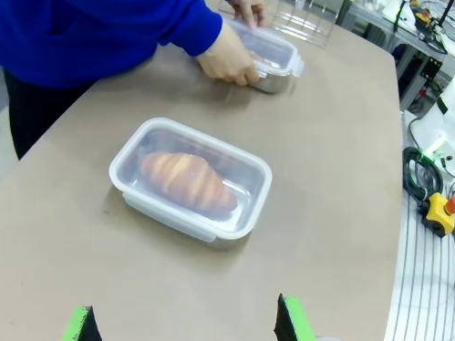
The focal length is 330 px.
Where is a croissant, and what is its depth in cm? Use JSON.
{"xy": [182, 176], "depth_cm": 43.0}
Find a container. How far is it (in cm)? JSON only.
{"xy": [243, 173], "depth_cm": 44.6}
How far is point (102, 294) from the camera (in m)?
0.381
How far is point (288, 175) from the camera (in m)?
0.501
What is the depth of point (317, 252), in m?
0.440
